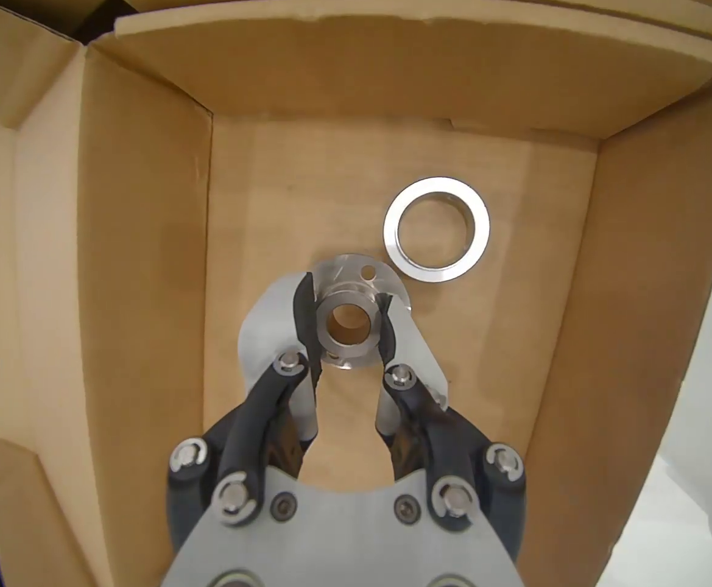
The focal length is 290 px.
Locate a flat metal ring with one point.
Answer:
(436, 227)

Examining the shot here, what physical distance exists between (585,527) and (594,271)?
0.361ft

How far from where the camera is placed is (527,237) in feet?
0.476

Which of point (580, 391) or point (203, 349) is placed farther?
point (203, 349)

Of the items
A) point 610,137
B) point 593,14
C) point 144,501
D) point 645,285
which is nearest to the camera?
point 593,14

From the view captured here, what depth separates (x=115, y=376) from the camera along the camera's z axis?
0.134 m

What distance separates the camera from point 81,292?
0.118m

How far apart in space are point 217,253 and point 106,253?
0.055 metres

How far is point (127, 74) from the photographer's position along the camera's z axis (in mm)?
117

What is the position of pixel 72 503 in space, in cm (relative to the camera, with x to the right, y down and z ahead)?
(-19.2, 14.2, 16.8)

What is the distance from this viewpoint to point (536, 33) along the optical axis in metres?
0.084

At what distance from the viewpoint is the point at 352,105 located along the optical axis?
0.450ft

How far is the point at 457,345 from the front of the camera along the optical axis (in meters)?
0.156

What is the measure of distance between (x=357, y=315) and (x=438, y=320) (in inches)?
1.75

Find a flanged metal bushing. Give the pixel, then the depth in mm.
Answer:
(354, 276), 129 mm

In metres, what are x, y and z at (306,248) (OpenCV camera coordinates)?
(-0.028, -0.025, 0.162)

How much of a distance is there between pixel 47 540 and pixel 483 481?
31.7 centimetres

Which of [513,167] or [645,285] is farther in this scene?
[513,167]

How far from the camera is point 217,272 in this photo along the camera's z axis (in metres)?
0.172
